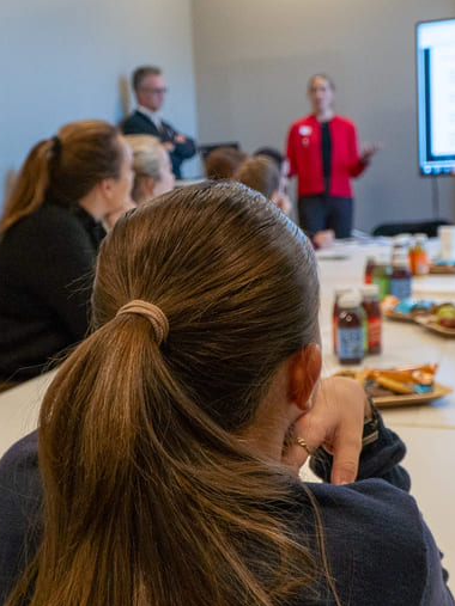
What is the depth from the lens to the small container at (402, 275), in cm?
240.4
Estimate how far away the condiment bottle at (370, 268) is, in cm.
254.3
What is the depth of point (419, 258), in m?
2.961
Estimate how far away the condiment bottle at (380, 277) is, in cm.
246.5
